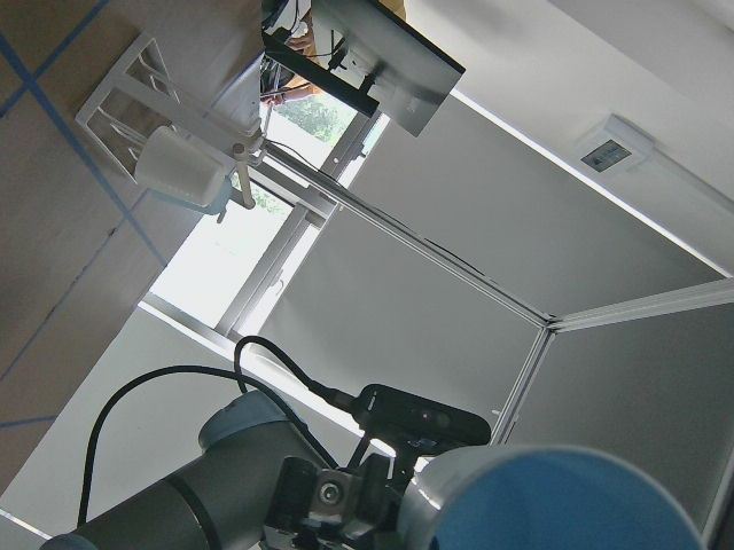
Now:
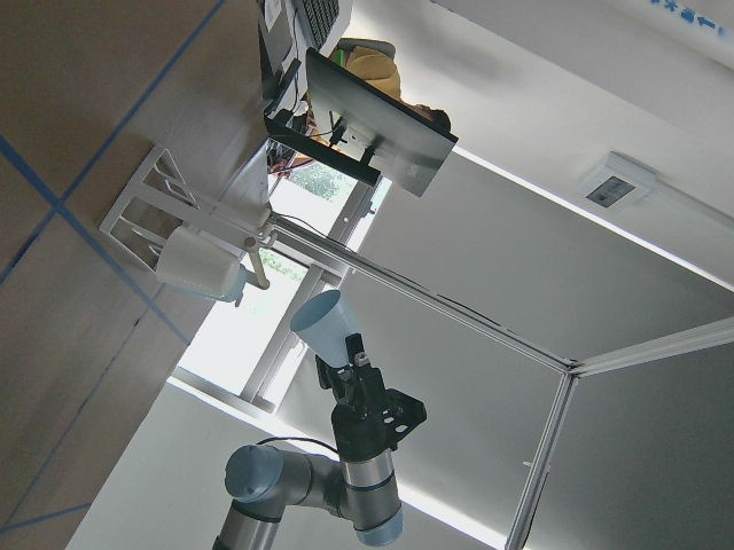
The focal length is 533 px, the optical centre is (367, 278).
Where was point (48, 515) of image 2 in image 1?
[11, 422]
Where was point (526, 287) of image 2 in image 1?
[511, 245]
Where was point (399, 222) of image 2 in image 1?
[390, 168]
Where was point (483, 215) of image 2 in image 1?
[475, 169]
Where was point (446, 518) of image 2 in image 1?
hidden
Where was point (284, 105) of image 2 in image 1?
[283, 23]
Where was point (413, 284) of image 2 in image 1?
[401, 226]
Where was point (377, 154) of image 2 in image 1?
[378, 83]
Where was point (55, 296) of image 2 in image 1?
[24, 186]
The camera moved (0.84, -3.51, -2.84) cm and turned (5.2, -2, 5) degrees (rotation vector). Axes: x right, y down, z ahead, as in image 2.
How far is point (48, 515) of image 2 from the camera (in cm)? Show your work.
Same point in image 1: (11, 422)
Lens distortion: small
With the camera's turn undone = (11, 422) rotated by (-5.2, 2, -5) degrees = (43, 502)
Disparity in y = 502 - 515 = -13 px
Pixels from centre = 502 - 278 = 224 px
Depth = (focal length * move down - pixels from centre * move ahead) / disparity = (533 * (-3.51) - 224 * (-2.84)) / (-13) = (-1870.83 - (-636.16)) / (-13) = -1234.67 / (-13) = 95.0 cm
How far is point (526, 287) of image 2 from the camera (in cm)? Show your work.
Same point in image 1: (511, 245)
Lens distortion: small
With the camera's turn undone = (511, 245) rotated by (-5.2, 2, -5) degrees = (529, 280)
Disparity in y = 280 - 287 = -7 px, too small to triangulate
Estimated depth: about 276.7 cm
